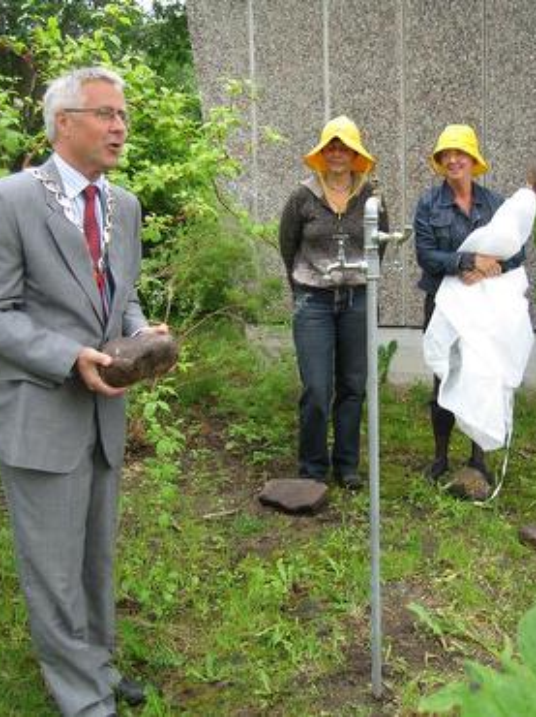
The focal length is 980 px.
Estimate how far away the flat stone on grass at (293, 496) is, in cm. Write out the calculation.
Opposite edges: (258, 496), (327, 496)
True size ≈ 32.7 cm
Size in the image = 327 - 258 = 69 px
Depth = focal length · true size / size in the image = 980 · 32.7 / 69 = 464.4 cm
